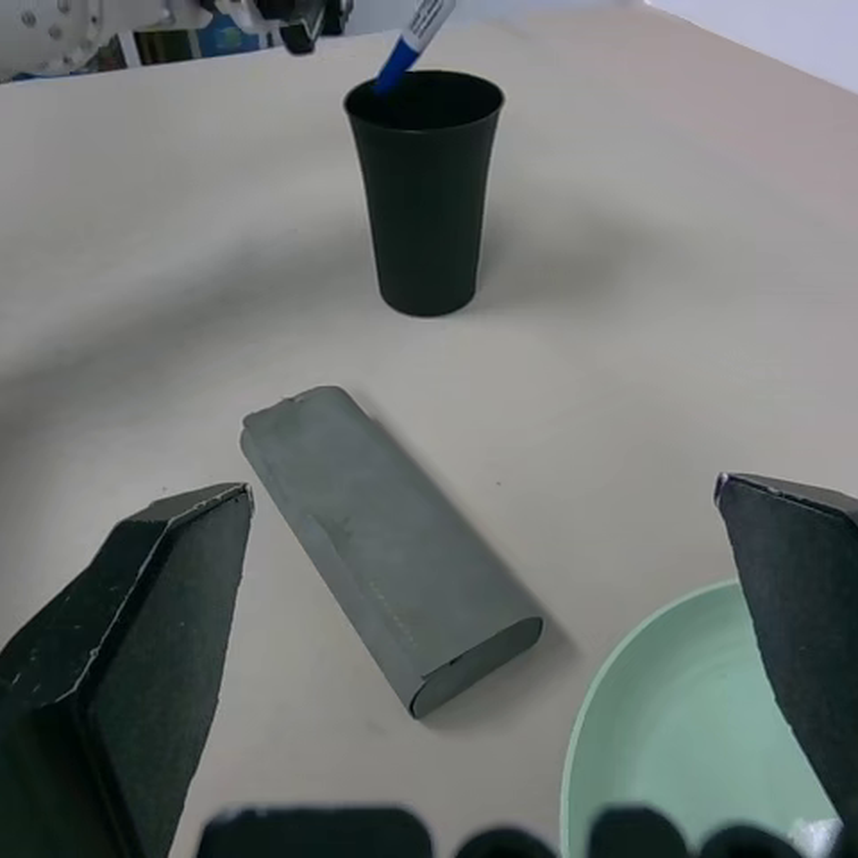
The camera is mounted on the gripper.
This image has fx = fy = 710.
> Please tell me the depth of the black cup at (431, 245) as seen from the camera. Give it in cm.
about 37.2 centimetres
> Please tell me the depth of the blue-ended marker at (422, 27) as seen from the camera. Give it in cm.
about 32.4 centimetres
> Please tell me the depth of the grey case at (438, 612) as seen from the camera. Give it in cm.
about 24.5 centimetres
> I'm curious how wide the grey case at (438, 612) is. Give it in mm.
about 57 millimetres
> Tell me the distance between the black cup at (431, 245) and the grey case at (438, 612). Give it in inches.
about 8.0 inches
